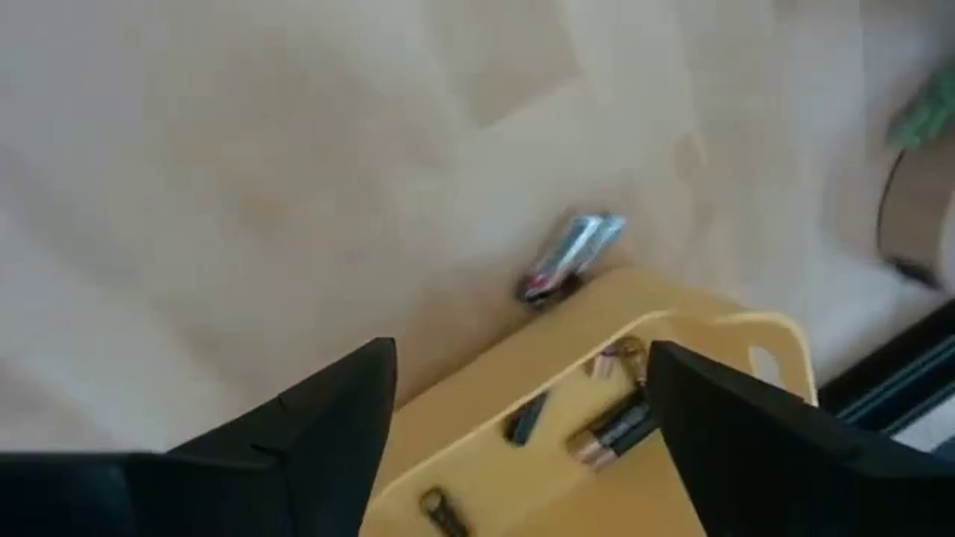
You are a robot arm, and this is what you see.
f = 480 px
Say whether the arm needs to shift left or right to align with the batteries at pixel 569,255.
Right
Would moving the gripper 0.16 m in its pointing direction leave it still before the batteries at pixel 569,255?
No
